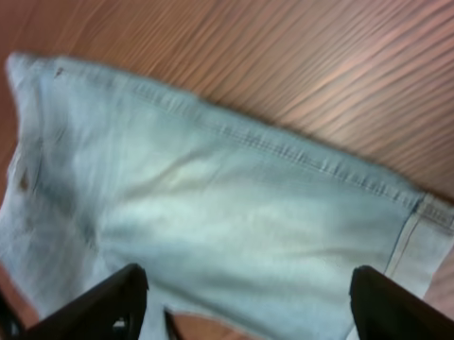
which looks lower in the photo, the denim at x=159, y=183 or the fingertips the fingertips
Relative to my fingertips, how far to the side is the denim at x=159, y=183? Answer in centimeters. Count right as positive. -10.3
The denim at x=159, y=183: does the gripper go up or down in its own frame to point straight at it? down
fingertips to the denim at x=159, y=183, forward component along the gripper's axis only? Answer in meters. 0.239
